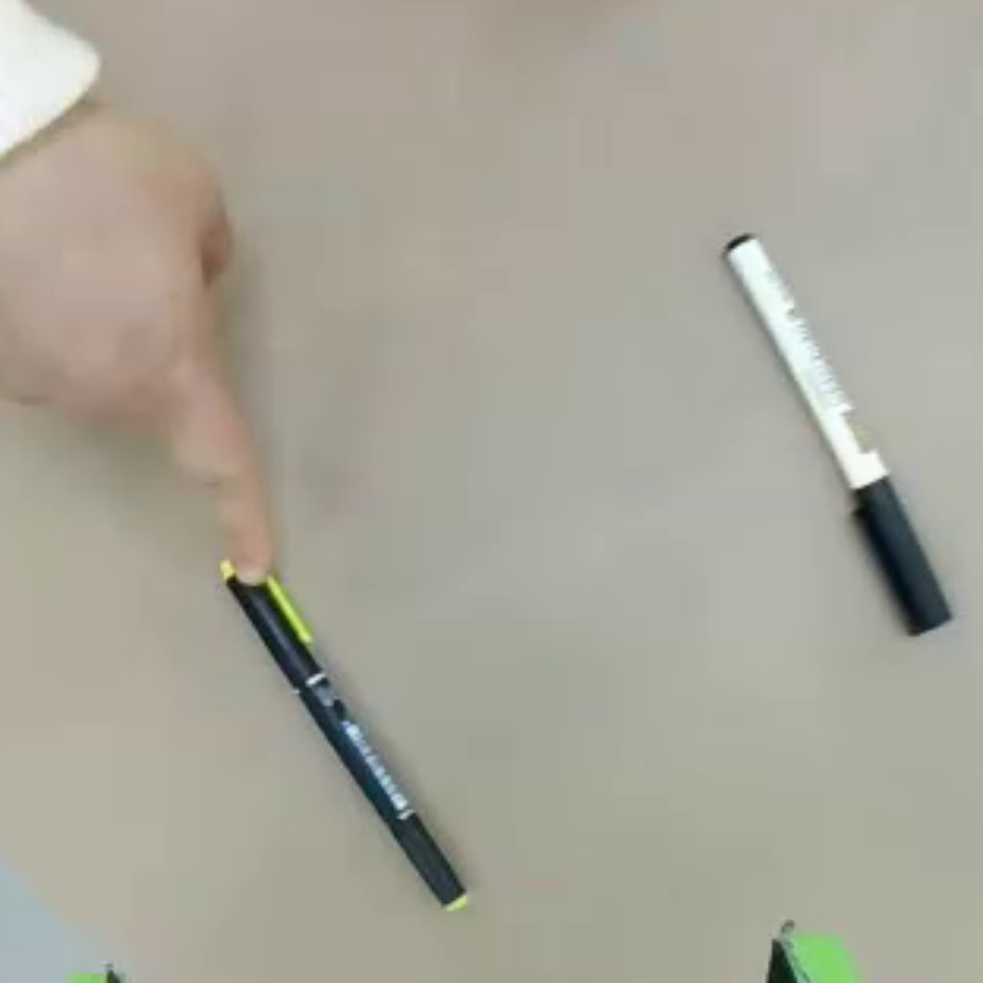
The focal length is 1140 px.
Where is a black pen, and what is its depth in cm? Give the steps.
Position in the image: (266, 603)
Edges: (253, 584), (455, 908)
Span in the image = √((455 − 253)² + (908 − 584)²) = 382 px
Physical span ≈ 12.1 cm
Distance = focal length × physical span / span in the image = 1140 × 12.1 / 382 = 36.1 cm
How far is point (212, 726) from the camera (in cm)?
37.0
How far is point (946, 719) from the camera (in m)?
0.339
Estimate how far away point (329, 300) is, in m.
0.360
